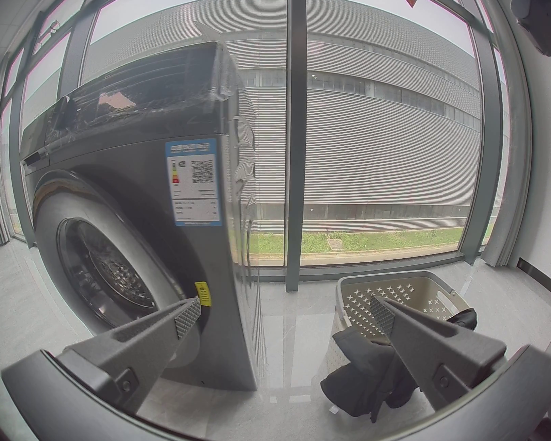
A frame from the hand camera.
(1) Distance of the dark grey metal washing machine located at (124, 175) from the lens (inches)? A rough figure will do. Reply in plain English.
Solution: The camera is 8 inches from the dark grey metal washing machine located at (124, 175).
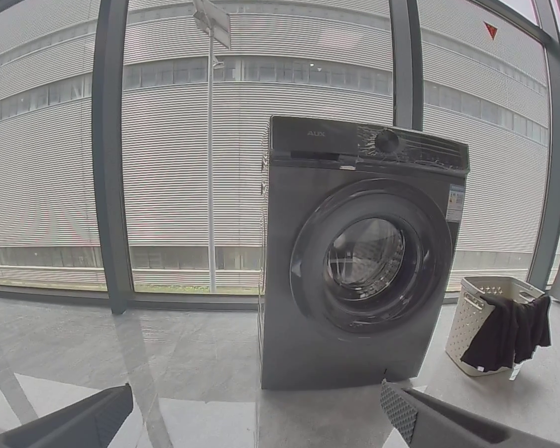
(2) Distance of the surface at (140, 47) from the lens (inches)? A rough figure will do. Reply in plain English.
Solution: The camera is 42 inches from the surface at (140, 47).
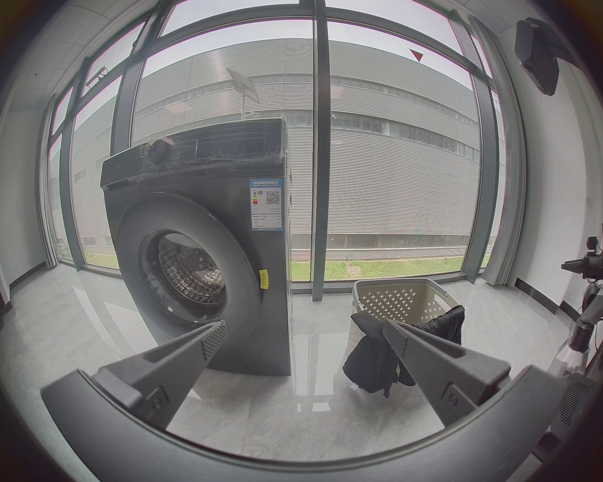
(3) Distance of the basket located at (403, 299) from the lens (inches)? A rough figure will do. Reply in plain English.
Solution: The camera is 25 inches from the basket located at (403, 299).
